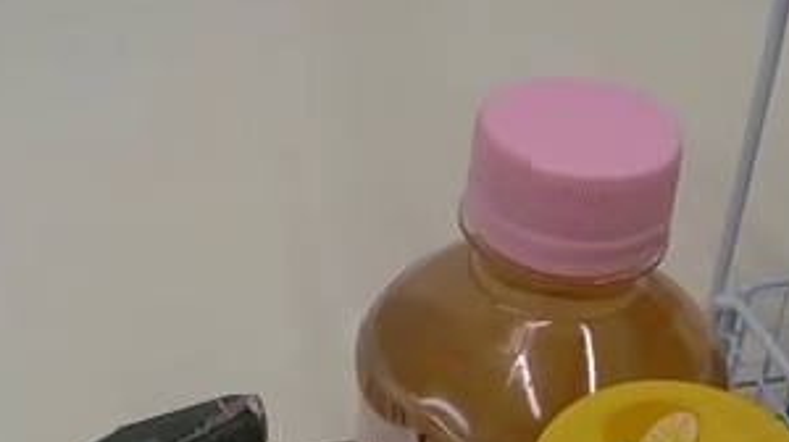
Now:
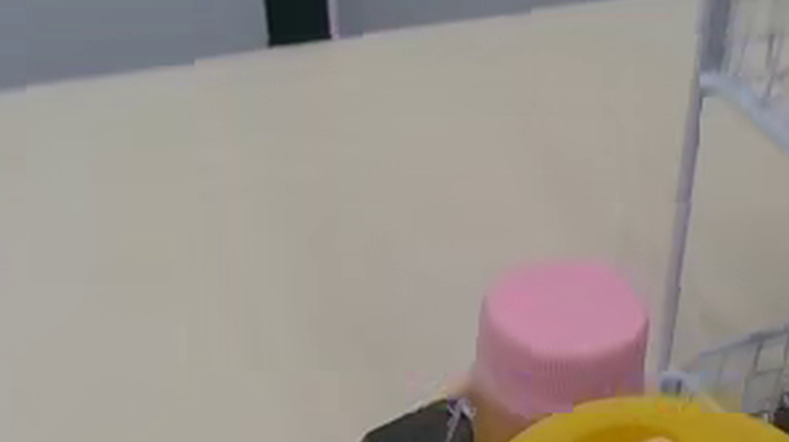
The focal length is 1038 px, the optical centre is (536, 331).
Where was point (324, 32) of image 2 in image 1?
out of view
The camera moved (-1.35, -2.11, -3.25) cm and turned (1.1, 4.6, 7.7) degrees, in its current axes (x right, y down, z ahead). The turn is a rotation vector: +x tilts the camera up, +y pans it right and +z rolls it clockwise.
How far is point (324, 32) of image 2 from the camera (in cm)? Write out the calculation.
Match in image 1: out of view, so can't triangulate
Estimated depth: about 76.1 cm
